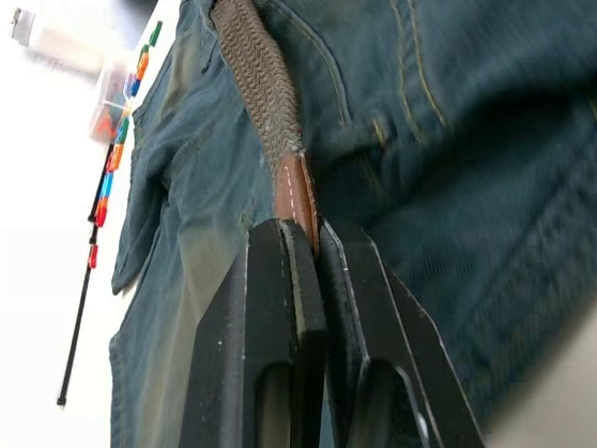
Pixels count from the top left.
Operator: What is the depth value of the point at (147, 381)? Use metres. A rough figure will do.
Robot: approximately 0.29 metres
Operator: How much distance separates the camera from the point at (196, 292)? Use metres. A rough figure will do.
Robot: approximately 0.25 metres
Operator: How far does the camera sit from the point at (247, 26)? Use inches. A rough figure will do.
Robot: approximately 6 inches
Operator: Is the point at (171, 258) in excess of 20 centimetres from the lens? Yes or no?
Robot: yes
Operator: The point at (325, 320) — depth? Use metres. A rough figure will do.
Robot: approximately 0.06 metres
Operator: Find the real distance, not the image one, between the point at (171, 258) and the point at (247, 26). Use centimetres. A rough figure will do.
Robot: approximately 21 centimetres
